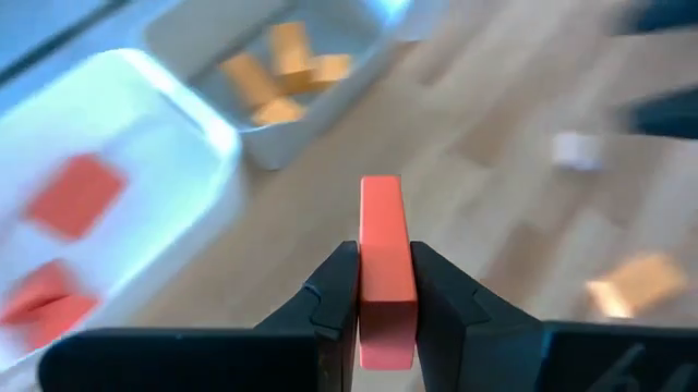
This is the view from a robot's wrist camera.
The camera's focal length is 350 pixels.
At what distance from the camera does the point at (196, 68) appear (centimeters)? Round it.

33 cm

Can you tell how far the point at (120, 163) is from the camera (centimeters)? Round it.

30 cm

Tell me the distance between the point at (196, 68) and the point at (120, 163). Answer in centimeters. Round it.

11 cm

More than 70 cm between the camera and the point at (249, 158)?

no

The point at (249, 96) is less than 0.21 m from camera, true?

no

